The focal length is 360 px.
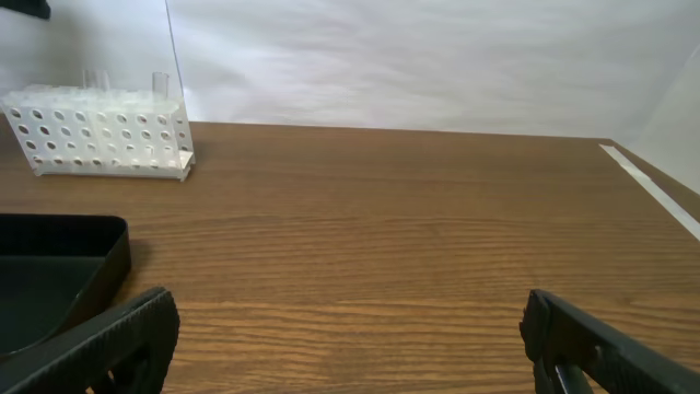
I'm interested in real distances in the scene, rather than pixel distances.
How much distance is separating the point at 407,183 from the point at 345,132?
0.172 m

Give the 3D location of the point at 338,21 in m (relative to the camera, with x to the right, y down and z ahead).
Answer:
(-0.018, -0.267, 0.530)

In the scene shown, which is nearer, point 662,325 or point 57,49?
point 662,325

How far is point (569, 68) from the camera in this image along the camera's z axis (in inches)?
23.33

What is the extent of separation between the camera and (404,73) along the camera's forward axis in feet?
1.905

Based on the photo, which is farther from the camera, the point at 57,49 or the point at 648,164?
the point at 648,164

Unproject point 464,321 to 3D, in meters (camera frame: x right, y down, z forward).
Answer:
(0.096, 0.102, 0.301)

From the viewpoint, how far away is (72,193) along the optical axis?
40.4 centimetres

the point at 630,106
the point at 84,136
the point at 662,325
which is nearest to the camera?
the point at 662,325

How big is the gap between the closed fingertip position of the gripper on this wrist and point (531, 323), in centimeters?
4.6

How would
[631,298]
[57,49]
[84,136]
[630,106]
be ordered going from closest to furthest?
[631,298], [84,136], [57,49], [630,106]

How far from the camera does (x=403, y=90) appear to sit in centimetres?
59.7

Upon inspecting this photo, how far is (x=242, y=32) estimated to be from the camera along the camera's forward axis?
0.528 m

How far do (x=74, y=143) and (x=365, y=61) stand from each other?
1.340ft

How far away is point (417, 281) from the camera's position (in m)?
0.334

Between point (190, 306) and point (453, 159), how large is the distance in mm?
421

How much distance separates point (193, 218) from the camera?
1.262 ft

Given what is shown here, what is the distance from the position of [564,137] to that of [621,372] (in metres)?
0.721

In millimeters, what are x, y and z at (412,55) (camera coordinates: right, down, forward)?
(99, -231, 564)

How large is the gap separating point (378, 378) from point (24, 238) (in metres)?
0.321

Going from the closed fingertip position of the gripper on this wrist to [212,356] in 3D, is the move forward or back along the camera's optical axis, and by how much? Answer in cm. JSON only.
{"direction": "forward", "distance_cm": 15.8}

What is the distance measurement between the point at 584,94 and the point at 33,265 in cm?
79.4

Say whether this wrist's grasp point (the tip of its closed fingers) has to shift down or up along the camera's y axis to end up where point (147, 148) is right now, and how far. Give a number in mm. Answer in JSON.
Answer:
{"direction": "up", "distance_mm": 91}

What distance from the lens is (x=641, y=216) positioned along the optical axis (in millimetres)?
462

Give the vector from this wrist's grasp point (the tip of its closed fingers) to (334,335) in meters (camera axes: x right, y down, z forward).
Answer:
(-0.013, 0.076, 0.182)

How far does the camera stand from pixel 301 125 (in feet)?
2.007
